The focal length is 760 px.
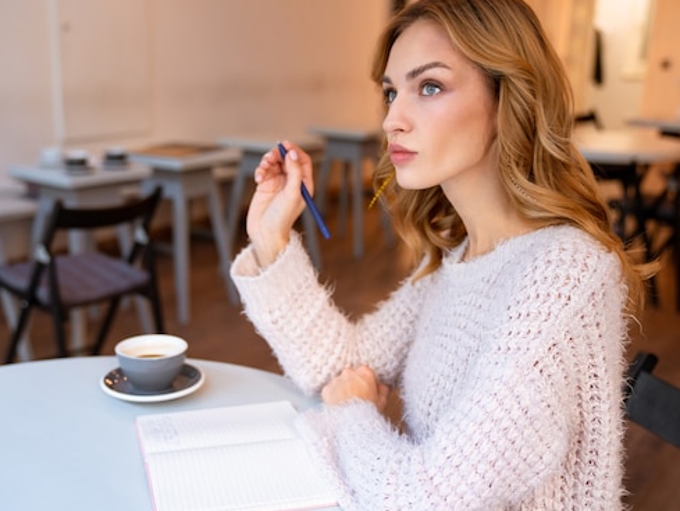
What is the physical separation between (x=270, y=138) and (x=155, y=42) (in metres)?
0.99

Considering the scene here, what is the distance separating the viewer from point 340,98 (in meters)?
6.40

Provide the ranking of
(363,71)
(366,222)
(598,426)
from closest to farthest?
(598,426) → (366,222) → (363,71)

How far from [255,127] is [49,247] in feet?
11.0

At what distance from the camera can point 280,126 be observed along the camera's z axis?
5732mm

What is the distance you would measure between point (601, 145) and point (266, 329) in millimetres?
3179

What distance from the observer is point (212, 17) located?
16.2ft

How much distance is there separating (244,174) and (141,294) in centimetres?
177

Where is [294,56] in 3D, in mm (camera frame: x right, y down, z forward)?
(-347, -1497, 5747)

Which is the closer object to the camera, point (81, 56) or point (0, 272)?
point (0, 272)

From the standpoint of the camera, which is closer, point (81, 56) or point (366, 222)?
point (81, 56)

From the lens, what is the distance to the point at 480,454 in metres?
0.80

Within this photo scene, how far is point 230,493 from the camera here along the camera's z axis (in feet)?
2.80

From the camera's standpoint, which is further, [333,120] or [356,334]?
[333,120]

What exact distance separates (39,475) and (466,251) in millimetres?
649

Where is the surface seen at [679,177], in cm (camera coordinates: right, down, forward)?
(194, -44, 446)

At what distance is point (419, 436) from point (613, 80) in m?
9.10

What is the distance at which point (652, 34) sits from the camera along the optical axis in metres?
7.60

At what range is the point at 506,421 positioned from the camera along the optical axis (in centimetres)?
80

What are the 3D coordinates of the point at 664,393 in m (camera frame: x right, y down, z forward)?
(0.47, 0.20, 1.12)

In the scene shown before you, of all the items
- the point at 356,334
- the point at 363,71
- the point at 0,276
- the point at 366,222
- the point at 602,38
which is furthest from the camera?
the point at 602,38

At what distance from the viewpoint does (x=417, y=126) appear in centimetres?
98

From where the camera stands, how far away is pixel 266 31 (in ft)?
17.9
